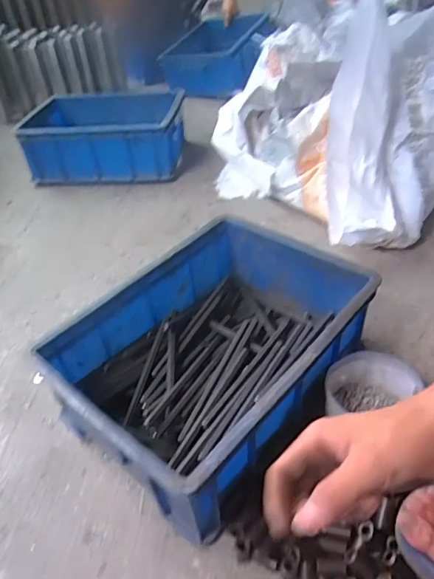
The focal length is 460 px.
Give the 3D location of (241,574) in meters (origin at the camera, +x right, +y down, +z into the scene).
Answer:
(0.027, 0.309, 0.495)

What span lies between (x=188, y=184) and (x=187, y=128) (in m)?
0.397

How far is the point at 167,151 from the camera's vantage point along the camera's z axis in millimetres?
1189

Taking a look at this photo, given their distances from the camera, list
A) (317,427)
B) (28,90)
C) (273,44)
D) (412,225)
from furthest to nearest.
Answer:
(28,90) → (273,44) → (412,225) → (317,427)

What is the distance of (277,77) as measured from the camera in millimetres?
1190

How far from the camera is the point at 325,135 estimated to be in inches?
40.64

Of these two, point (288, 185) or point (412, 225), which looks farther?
point (288, 185)

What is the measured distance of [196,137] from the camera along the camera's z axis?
1.502 meters

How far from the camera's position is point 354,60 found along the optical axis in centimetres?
100.2

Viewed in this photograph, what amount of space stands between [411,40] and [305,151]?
1.273ft

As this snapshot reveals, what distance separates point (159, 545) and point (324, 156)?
84.7 centimetres

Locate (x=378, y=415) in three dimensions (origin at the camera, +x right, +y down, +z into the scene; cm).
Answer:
(11.9, 9.3, 33.5)

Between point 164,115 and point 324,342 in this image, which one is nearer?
point 324,342

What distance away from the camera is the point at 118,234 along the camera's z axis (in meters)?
0.980

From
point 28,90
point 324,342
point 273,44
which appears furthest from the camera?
point 28,90

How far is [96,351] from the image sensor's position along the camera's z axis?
649 millimetres

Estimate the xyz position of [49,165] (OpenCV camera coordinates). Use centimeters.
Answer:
(-44.2, -32.7, 120.5)

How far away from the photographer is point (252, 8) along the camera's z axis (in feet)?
8.225

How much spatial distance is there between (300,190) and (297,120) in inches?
6.27

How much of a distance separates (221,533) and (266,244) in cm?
41.9

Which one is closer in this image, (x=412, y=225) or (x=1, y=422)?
(x=1, y=422)

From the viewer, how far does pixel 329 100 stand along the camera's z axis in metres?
1.040

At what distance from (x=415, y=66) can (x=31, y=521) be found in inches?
44.05
